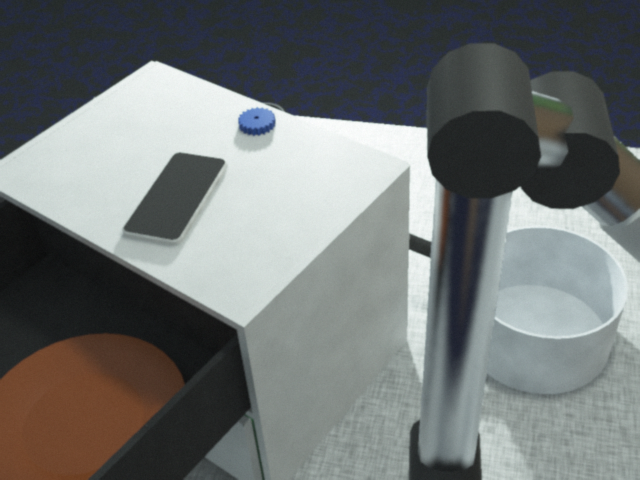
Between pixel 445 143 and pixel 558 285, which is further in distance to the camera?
pixel 558 285

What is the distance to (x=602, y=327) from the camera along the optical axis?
1.062m

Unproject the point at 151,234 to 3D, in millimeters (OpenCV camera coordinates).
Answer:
(-178, -6, 928)

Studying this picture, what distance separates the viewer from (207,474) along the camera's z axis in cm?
107.7

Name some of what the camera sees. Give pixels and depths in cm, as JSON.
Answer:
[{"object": "pot", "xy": [552, 302], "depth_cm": 124.3}, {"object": "gear", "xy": [256, 121], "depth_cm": 106.1}]

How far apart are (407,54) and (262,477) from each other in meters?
2.228

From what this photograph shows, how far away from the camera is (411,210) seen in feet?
4.620

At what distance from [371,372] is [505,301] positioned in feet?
0.777

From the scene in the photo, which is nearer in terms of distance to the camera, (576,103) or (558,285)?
(576,103)

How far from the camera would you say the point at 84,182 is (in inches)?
39.84

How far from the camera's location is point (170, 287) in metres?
0.885

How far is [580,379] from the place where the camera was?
1125 mm

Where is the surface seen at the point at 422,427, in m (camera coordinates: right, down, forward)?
(0.095, 0.173, 0.810)

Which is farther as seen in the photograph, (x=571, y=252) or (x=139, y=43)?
(x=139, y=43)

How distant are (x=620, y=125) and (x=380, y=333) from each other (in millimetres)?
1826

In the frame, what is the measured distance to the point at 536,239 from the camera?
1.211 metres

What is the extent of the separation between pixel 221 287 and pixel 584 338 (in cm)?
46.2

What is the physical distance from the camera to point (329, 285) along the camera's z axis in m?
0.951
